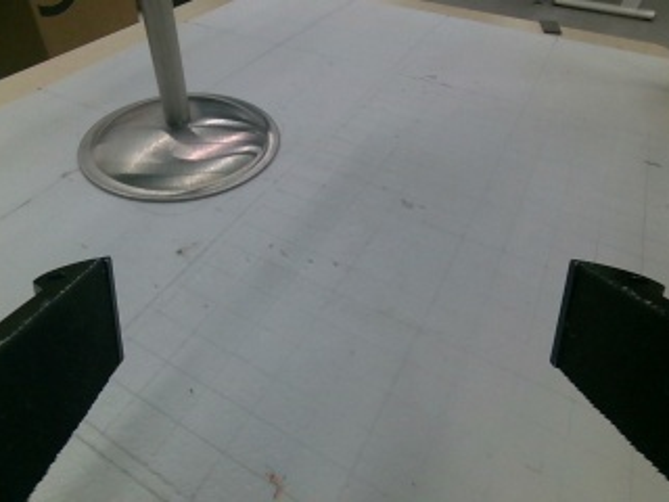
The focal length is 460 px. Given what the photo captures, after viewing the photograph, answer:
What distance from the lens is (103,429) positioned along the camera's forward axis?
7.01 inches

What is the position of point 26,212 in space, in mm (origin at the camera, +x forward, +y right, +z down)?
(266, -193, -24)

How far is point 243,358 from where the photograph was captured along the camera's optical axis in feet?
0.685

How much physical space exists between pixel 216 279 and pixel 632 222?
262mm

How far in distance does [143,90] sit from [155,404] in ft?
0.994

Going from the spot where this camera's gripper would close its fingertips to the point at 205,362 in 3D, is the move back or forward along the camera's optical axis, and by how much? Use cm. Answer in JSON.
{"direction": "forward", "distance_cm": 9.1}

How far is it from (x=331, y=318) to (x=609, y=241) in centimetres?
18.2

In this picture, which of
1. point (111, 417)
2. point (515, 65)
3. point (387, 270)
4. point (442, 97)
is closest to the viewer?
point (111, 417)

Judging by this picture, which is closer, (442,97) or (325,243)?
(325,243)

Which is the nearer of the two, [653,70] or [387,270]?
[387,270]

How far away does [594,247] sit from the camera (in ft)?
0.933

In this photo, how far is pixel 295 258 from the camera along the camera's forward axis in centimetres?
25.8

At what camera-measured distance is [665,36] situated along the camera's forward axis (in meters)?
2.320

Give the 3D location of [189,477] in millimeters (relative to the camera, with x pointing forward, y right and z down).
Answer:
(169, -56, 87)

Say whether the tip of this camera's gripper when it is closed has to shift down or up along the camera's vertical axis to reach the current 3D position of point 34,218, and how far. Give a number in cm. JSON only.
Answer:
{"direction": "up", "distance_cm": 2.7}

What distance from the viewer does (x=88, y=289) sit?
0.078m

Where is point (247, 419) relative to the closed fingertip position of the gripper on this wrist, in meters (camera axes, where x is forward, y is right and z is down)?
(0.074, -0.035, 0.064)

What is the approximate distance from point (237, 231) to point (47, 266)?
108 mm

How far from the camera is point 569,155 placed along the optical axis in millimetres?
358

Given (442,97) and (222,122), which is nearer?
(222,122)

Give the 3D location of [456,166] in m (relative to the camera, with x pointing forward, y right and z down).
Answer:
(0.337, 0.087, -0.061)

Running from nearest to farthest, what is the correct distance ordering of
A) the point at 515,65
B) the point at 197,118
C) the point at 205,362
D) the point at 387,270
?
the point at 205,362, the point at 387,270, the point at 197,118, the point at 515,65

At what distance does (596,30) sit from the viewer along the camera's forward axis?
91.87 inches

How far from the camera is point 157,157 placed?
30.9 centimetres

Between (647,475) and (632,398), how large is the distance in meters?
0.147

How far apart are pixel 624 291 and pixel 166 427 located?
16.9cm

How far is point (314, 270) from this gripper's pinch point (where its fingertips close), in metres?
0.139
